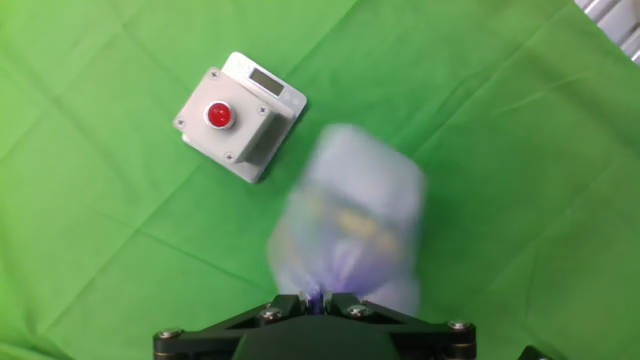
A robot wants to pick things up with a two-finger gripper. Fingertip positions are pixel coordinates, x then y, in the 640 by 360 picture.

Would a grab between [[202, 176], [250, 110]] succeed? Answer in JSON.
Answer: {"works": false, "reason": "finger_hits_object"}

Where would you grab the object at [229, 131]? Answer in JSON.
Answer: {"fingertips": [[201, 149], [248, 81]]}

